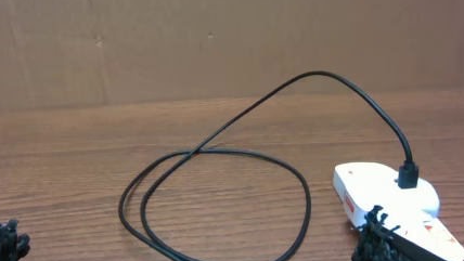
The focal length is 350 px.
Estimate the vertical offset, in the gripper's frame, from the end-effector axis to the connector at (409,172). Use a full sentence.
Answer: The gripper's vertical error to the connector at (409,172), expressed in its own frame, is 9.6 centimeters down.
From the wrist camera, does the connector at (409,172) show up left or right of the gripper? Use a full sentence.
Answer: To reach the connector at (409,172), the hand has to go right.
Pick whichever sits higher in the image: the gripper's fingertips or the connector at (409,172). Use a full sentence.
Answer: The connector at (409,172) is higher in the image.
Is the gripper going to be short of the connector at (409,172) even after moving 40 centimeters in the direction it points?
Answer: nope
